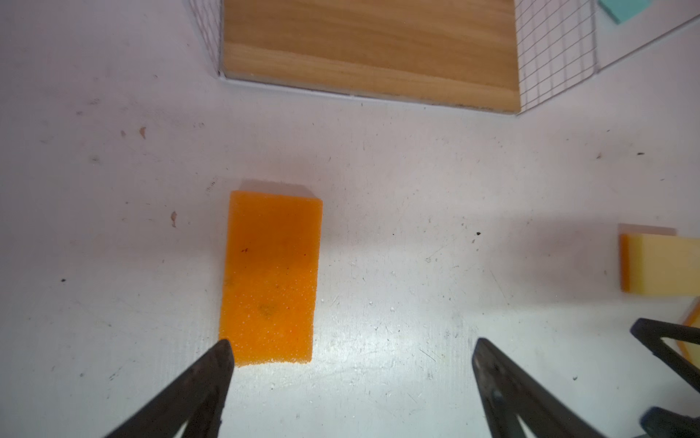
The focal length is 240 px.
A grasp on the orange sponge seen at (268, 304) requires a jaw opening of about 2.6in.
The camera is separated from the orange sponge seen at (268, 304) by 7.2in.
